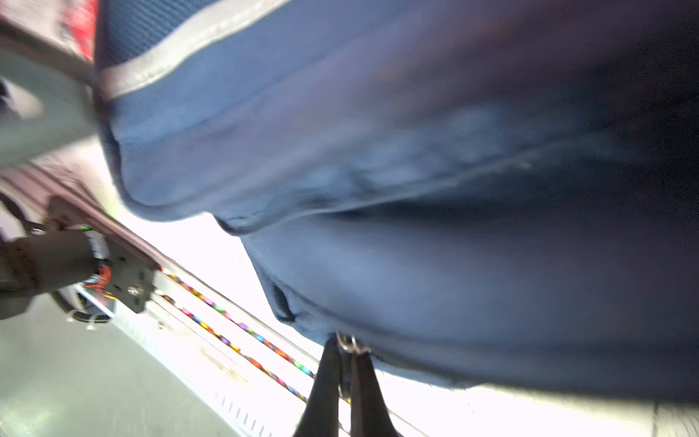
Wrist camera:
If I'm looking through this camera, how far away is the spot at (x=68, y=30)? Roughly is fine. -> 291 mm
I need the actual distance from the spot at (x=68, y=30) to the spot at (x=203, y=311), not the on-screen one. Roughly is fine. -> 350 mm
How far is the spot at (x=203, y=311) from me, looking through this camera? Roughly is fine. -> 283 mm
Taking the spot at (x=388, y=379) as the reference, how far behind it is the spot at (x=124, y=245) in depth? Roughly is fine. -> 80 mm
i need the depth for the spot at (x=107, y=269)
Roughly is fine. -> 307 mm
